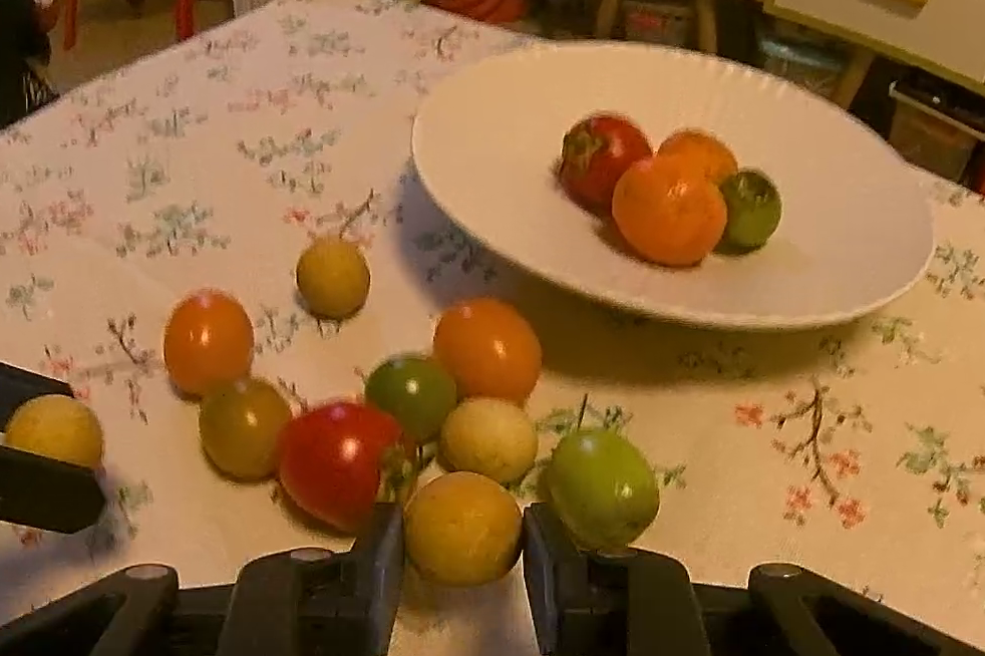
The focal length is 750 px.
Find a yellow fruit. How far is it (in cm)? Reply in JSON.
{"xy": [63, 429], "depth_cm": 16.1}
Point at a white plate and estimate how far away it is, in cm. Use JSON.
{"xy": [855, 240], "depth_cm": 26.3}
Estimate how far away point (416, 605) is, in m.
0.186
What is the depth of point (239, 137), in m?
0.364
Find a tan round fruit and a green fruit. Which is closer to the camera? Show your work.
Tan round fruit: pixel (464, 525), depth ≈ 14.1 cm
Green fruit: pixel (414, 388), depth ≈ 21.5 cm
Compare the depths: 14.1 < 21.5
Answer: tan round fruit
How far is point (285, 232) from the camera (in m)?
0.305
